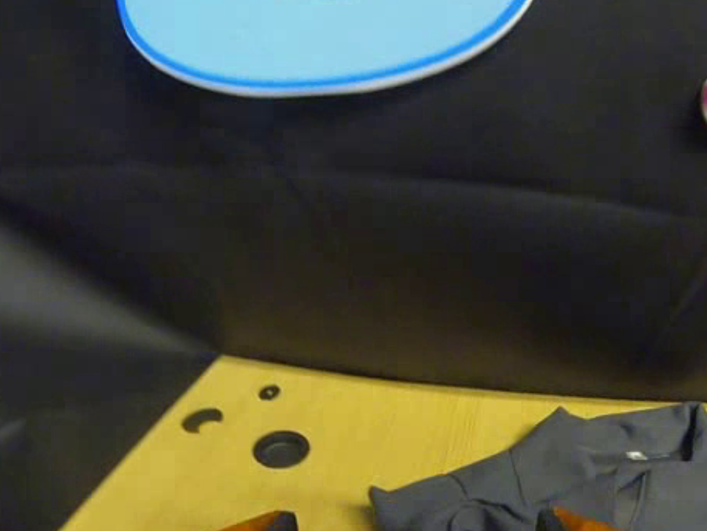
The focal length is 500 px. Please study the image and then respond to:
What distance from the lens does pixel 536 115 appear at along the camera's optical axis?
278mm

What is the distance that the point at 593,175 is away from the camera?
0.952 feet

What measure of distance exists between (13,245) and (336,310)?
39.3 centimetres

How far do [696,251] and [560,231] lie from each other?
0.107 meters

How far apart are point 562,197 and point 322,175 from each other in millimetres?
166

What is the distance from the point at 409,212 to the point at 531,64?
0.474 feet

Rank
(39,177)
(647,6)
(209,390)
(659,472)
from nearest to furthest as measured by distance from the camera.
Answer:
(647,6) → (659,472) → (39,177) → (209,390)

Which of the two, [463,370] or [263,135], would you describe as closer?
[263,135]

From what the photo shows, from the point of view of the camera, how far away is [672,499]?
0.286m

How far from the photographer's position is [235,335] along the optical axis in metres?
0.504

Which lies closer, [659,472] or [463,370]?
[659,472]

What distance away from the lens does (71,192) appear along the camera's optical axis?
423mm

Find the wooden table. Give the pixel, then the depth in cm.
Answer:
(345, 476), 37.1 cm

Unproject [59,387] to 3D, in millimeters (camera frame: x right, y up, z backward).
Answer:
(-371, -160, -522)

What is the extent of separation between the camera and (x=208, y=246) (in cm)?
42.3

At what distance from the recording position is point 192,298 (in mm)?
478

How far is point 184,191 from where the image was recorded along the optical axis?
389 mm

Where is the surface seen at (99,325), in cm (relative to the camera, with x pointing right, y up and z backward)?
(-30.1, -7.3, -52.7)
